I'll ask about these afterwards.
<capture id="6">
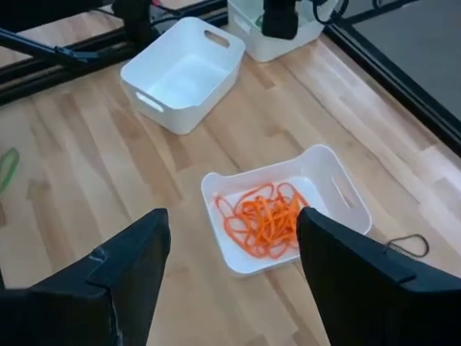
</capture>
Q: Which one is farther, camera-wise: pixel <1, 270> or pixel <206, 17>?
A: pixel <206, 17>
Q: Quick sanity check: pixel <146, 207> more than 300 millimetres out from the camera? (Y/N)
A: Y
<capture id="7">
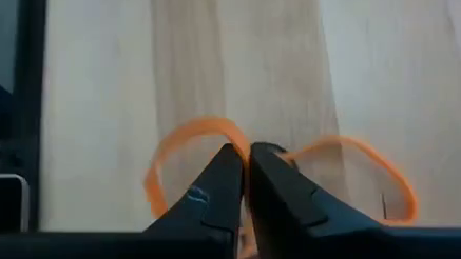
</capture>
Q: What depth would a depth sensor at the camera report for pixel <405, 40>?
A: 132 millimetres
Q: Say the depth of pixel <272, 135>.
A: 140 millimetres
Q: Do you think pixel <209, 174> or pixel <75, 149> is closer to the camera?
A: pixel <209, 174>
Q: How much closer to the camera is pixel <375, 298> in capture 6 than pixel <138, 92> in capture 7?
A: 89 millimetres
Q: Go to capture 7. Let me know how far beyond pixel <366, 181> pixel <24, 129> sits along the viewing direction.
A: 38 millimetres
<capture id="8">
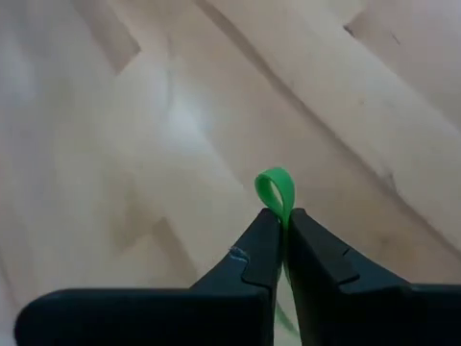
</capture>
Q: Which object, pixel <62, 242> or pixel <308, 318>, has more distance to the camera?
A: pixel <62, 242>
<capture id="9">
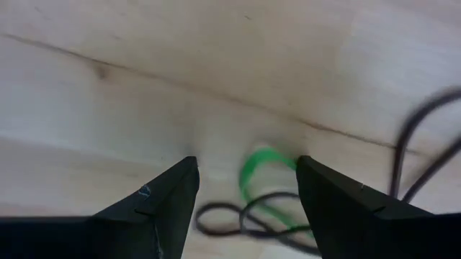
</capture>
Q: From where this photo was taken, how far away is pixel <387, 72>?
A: 92 millimetres
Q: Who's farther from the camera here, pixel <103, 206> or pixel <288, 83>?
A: pixel <103, 206>
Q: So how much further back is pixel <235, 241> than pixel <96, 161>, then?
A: 33 millimetres
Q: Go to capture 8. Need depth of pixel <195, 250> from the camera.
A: 162 millimetres
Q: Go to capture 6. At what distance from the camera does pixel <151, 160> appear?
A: 513 millimetres
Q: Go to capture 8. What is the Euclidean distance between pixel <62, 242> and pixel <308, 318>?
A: 174 millimetres
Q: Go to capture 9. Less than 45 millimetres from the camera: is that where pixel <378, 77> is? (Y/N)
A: N
